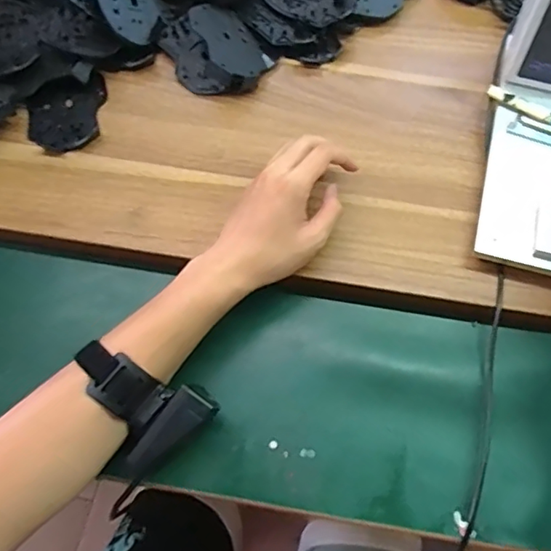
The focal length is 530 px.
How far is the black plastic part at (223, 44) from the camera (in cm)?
56.2
